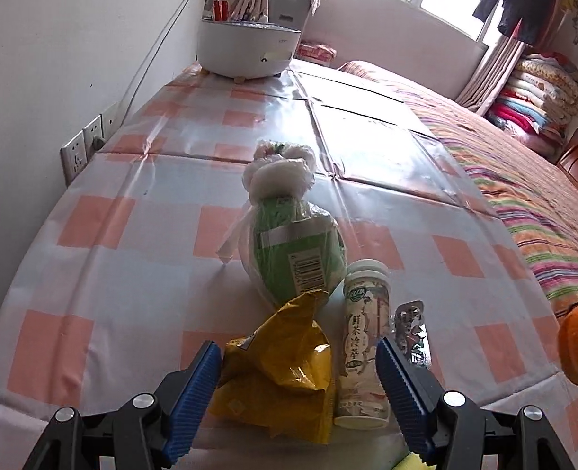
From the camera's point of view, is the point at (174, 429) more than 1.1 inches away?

Yep.

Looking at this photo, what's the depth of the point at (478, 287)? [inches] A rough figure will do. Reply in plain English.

Close to 9 inches.

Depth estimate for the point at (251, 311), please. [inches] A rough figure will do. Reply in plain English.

That's 7 inches.

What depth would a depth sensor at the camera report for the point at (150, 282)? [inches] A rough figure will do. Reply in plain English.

7 inches from the camera.

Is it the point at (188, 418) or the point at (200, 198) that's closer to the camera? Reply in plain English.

The point at (188, 418) is nearer.

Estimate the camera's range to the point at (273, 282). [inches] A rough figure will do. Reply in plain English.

About 6 inches from the camera.

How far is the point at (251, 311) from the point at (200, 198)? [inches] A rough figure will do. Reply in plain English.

Somewhere around 4 inches.

